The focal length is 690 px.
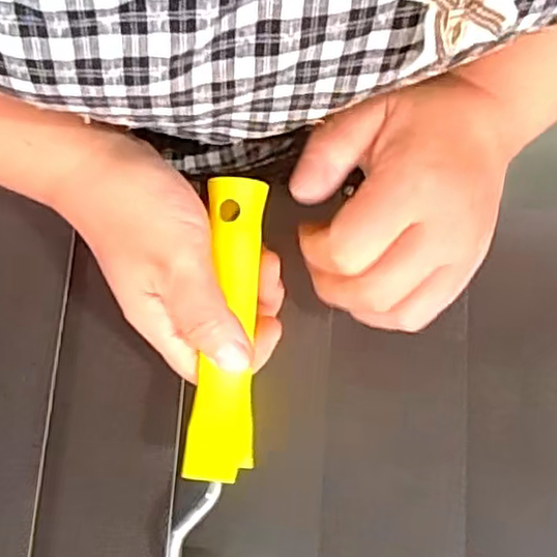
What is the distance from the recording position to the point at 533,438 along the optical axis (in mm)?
357

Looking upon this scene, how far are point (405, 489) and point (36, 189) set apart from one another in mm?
229

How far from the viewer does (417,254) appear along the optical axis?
11.66 inches

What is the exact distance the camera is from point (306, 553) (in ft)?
1.090

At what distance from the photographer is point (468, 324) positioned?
37.5cm

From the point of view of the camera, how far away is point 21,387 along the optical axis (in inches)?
14.14

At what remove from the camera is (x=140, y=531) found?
0.333 m

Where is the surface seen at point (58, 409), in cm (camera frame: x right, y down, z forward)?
(-11.7, 7.0, 35.7)

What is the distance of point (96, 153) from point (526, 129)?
203 millimetres

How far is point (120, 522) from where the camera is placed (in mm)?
335

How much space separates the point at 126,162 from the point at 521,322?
0.223 meters

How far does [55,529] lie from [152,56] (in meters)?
0.237

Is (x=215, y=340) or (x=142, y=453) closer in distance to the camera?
(x=215, y=340)

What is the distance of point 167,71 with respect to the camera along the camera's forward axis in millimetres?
228

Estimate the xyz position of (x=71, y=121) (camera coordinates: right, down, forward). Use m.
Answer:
(-0.084, -0.062, 0.285)

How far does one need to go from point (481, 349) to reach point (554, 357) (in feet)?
0.125

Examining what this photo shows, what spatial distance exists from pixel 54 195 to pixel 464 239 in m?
0.177

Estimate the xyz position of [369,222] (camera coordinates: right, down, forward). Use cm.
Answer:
(3.7, -2.2, 29.1)

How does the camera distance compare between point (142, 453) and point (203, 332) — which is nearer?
point (203, 332)

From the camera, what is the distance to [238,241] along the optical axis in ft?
1.003
